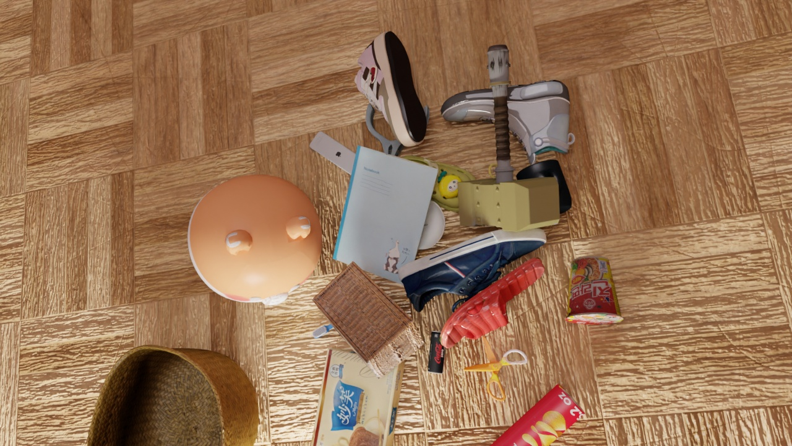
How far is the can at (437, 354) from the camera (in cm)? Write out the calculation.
Edges: (439, 331), (435, 373)
Physical size parallel to the image plane ≈ 8.3 cm
Apparent size = √((439 - 435)² + (373 - 331)²) = 42 px
Focal length ≈ 570 px
Depth = focal length · physical size / apparent size = 570 · 8.3 / 42 = 112.6 cm
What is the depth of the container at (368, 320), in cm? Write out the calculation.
Edges: (333, 279), (404, 359)
Physical size parallel to the image plane ≈ 20.7 cm
Apparent size = √((404 - 333)² + (359 - 279)²) = 107 px
Depth = focal length · physical size / apparent size = 570 · 20.7 / 107 = 110.3 cm
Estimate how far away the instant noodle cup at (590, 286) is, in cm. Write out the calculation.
Edges: (592, 256), (592, 324)
Physical size parallel to the image plane ≈ 12.5 cm
Apparent size = 324 - 256 = 68 px
Depth = focal length · physical size / apparent size = 570 · 12.5 / 68 = 104.8 cm
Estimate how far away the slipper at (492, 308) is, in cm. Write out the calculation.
Edges: (440, 341), (544, 271)
Physical size parallel to the image plane ≈ 23.6 cm
Apparent size = √((544 - 440)² + (341 - 271)²) = 125 px
Depth = focal length · physical size / apparent size = 570 · 23.6 / 125 = 107.6 cm
